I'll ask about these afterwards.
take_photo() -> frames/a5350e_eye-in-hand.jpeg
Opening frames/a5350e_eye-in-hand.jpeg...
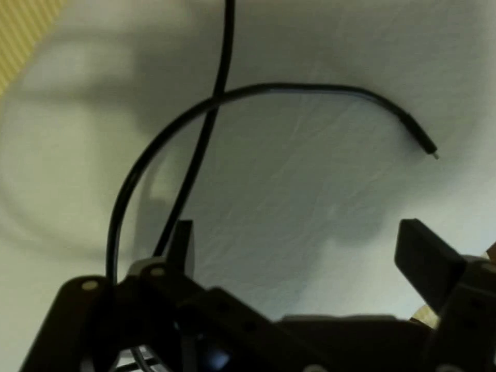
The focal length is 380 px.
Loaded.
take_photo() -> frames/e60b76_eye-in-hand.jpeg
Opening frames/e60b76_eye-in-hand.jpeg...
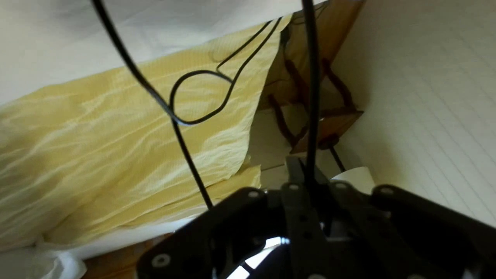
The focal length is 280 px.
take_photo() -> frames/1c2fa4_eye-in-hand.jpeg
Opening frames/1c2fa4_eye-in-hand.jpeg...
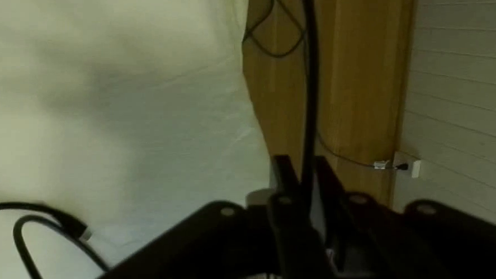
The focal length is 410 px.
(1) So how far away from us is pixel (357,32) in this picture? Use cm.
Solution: Approximately 151.8 cm
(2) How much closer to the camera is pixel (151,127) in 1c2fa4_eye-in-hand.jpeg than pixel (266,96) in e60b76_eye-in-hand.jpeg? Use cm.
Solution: 173.6 cm
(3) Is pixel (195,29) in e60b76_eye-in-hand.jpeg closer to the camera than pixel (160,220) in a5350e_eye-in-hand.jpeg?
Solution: Nope
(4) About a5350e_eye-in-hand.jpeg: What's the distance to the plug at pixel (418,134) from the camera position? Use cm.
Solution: Approximately 23.7 cm
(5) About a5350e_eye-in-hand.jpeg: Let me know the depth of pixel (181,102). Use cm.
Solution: Approximately 20.4 cm
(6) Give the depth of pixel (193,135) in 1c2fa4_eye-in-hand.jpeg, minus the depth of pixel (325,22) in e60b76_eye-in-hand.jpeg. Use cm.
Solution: -130.6 cm
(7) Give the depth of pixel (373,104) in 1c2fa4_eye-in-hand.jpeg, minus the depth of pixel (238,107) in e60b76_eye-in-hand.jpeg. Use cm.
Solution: 85.9 cm
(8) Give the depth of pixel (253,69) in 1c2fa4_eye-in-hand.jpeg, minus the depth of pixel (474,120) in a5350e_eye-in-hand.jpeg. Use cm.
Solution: 115.9 cm
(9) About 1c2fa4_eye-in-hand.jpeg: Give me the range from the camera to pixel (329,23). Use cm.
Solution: Approximately 146.6 cm
